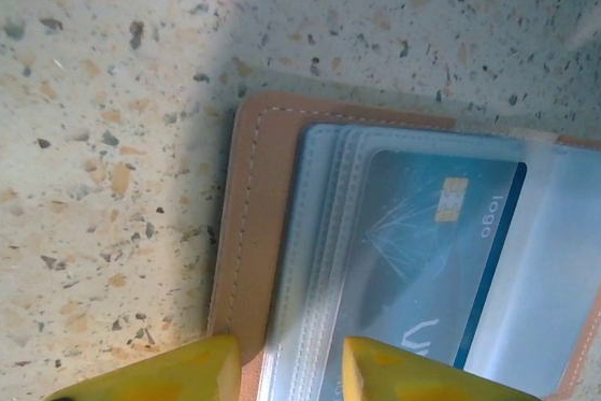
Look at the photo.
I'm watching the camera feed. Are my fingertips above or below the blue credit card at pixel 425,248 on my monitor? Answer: below
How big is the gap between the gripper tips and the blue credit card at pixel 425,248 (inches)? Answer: 1.6 inches
